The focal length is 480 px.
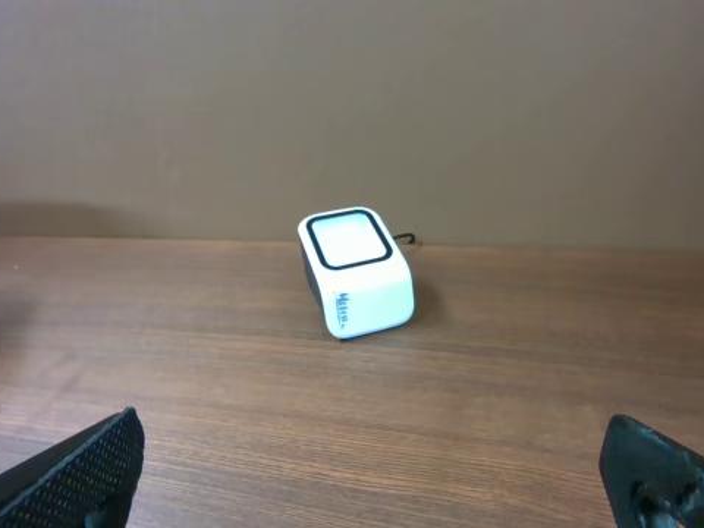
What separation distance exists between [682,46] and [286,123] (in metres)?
0.447

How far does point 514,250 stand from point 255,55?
402 millimetres

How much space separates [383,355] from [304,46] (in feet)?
1.235

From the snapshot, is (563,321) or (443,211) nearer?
(563,321)

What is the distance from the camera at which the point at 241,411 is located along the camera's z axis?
1.247ft

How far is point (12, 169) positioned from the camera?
2.514ft

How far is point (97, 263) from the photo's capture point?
2.230ft

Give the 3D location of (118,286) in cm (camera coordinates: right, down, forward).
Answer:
(-29.3, 2.9, 60.9)

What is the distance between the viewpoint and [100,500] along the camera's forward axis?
0.083 meters

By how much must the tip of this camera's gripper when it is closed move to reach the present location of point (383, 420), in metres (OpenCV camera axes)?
(0.020, 0.083, 0.262)

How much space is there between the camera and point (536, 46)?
1.638 ft

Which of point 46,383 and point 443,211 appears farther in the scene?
point 443,211

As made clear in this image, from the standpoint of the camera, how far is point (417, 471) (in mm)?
312

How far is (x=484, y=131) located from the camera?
553 millimetres

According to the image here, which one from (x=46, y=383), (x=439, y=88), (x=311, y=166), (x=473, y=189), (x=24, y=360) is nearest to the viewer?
(x=46, y=383)

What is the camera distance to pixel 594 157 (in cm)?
53.4

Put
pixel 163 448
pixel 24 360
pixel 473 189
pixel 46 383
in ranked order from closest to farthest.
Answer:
pixel 163 448 < pixel 46 383 < pixel 24 360 < pixel 473 189

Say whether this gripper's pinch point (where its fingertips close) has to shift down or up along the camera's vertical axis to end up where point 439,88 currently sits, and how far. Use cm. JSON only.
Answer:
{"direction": "up", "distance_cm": 23.8}

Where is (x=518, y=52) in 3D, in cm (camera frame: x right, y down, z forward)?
(18.1, -23.0, 50.6)

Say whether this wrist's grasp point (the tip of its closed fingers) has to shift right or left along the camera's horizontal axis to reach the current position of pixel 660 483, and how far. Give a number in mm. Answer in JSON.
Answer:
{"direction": "right", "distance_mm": 46}

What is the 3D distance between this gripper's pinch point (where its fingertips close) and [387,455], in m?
0.252

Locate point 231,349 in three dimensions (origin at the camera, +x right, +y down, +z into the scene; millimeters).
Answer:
(-115, 82, 460)

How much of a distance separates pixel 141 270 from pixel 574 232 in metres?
0.562

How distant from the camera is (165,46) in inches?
23.97

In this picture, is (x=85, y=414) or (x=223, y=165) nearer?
(x=85, y=414)

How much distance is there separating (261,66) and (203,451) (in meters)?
0.449

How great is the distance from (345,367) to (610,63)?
0.418 m
